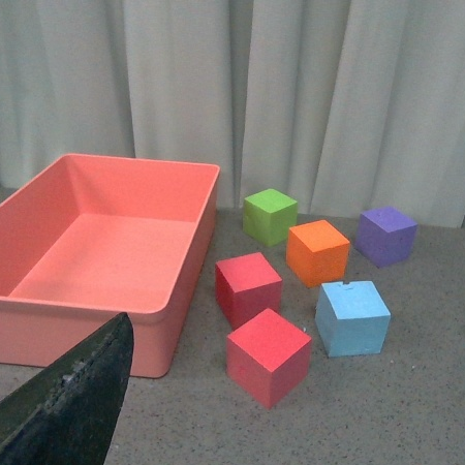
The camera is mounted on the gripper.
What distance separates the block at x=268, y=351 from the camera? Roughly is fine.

38 centimetres

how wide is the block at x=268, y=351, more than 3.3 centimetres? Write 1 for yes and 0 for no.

1

